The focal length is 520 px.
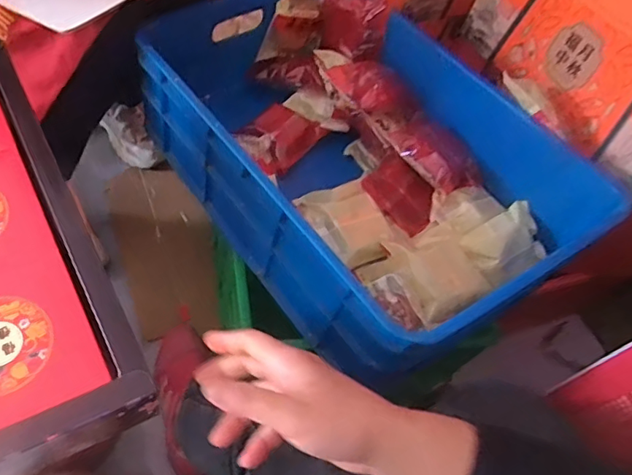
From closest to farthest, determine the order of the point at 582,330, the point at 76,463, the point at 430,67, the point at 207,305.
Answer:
1. the point at 76,463
2. the point at 430,67
3. the point at 207,305
4. the point at 582,330

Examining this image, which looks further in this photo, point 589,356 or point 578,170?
point 589,356

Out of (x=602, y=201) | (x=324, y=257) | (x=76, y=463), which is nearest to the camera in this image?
(x=324, y=257)

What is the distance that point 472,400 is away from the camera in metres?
0.454

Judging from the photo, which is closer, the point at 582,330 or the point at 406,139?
the point at 406,139

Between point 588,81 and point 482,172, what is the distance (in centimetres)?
14.8

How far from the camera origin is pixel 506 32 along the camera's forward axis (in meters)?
0.791

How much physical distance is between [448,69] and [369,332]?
40.0 cm

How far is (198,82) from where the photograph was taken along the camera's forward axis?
81.0 centimetres

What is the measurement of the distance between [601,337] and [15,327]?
3.257 ft

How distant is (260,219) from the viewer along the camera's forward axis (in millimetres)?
599

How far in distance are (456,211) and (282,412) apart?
489 mm

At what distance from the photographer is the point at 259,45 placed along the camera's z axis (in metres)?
0.802

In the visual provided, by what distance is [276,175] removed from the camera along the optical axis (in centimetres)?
74.3

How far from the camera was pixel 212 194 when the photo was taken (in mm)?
683

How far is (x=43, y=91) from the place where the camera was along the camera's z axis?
68.0 cm

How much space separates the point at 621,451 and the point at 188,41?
71.7 cm

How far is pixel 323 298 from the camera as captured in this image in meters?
0.558

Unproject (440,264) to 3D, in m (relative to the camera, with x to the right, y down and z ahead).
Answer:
(0.139, 0.036, 0.659)

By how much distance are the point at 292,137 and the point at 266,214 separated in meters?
0.223

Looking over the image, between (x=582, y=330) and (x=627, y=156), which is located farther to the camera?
(x=582, y=330)

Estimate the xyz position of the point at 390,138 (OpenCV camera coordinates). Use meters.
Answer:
(0.089, -0.128, 0.745)

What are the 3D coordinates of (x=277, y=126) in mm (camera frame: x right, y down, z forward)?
(-63, -158, 775)
